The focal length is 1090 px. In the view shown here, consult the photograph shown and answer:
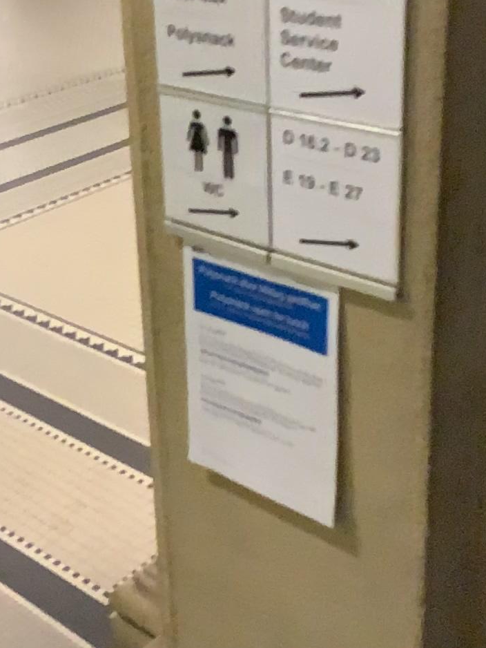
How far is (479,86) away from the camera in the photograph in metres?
1.39

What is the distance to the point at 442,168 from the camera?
140 centimetres

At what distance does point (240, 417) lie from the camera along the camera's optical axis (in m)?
1.77

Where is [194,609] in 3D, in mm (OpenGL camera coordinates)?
(-92, -523, -2088)

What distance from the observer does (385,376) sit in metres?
1.57

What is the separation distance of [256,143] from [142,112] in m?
0.30

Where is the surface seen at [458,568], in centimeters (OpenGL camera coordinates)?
(33, -37, -177)

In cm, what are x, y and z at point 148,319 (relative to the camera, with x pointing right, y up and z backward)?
(-17, 1, -199)

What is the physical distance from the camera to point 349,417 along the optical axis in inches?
64.5

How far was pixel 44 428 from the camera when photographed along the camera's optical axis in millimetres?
3748

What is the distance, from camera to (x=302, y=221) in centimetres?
154

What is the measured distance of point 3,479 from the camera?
3.48 meters

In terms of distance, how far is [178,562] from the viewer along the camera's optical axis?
207 centimetres
